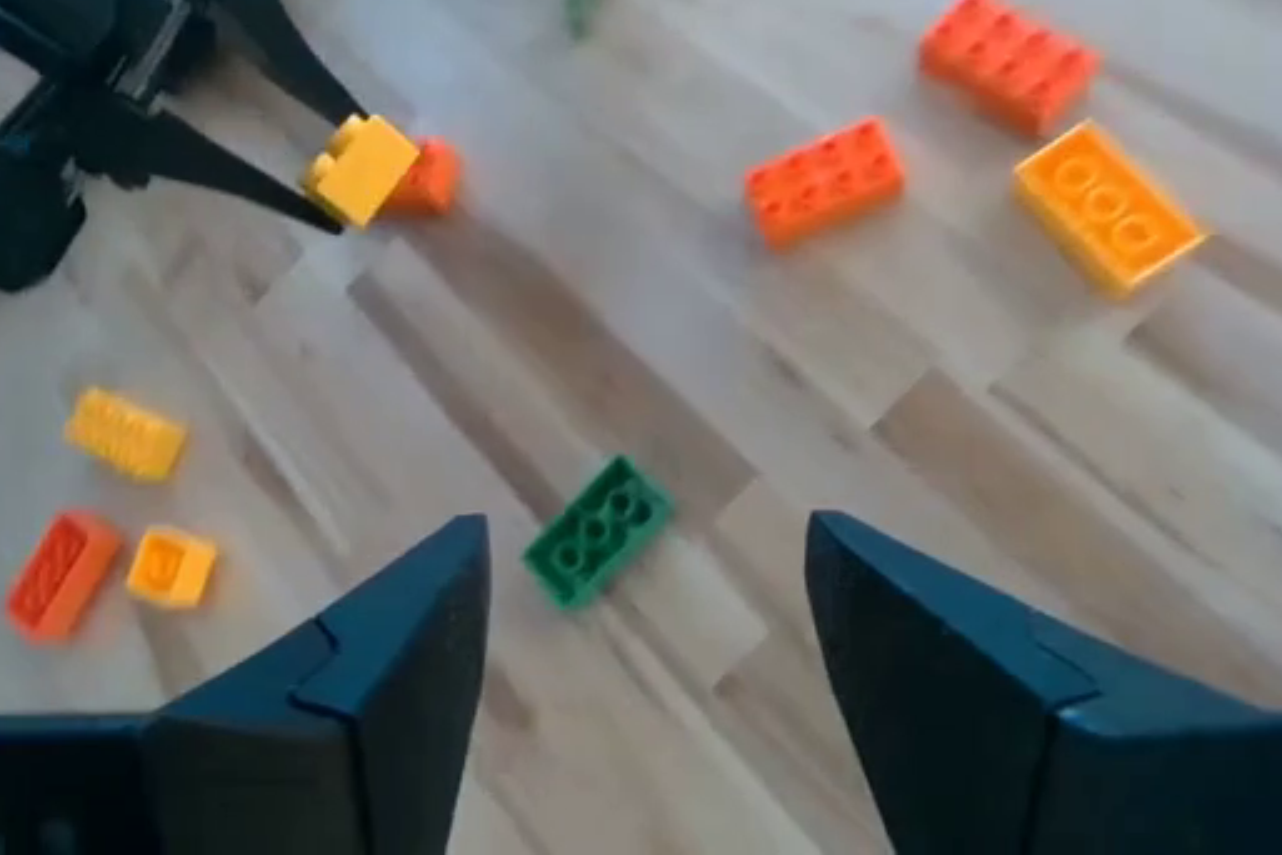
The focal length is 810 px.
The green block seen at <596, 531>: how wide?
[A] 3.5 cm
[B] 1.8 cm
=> A
